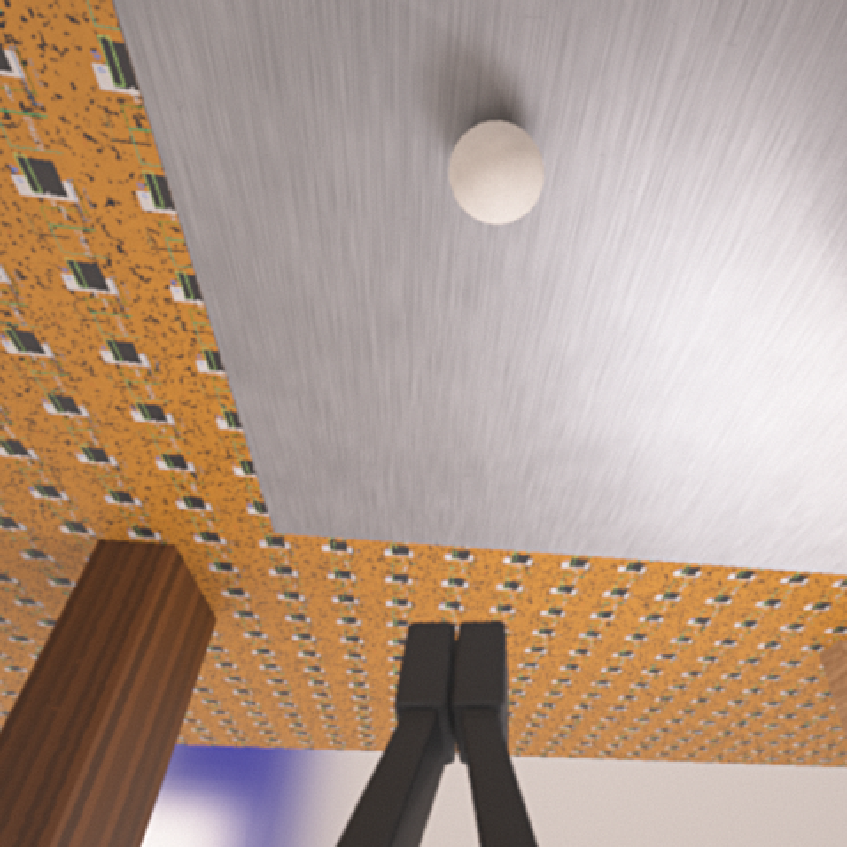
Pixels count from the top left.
Q: How much does the wrist need to advance for the fingertips to be even with the spot at pixel (824, 132)?
A: 0.234 m
Q: gripper pushed 0.083 m where it points... still short of the ball near (497, 172)? True or false?
A: true
Q: How far do I need to slide sideways to line up with the ball near (497, 172)?
A: 0.003 m right
Q: Quick one: fingertip distance to the spot at pixel (463, 357)?
A: 0.285 m
Q: From the wrist camera view, how far is the spot at pixel (325, 61) from the fingertips?
A: 0.253 m
